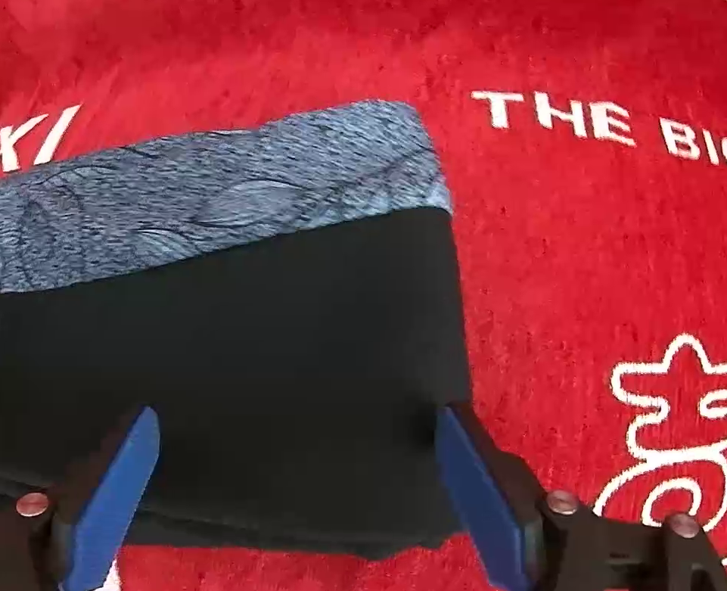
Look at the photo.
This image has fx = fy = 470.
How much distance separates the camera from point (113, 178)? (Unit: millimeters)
175 mm.

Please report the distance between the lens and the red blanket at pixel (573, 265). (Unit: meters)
The depth is 0.195 m.

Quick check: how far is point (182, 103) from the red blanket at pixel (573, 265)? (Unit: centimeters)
Just about 22.6 cm.

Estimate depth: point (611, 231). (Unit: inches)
It's 7.9 in away.

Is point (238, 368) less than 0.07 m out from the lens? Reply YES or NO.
NO

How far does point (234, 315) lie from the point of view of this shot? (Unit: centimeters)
Estimated at 15.0 cm.

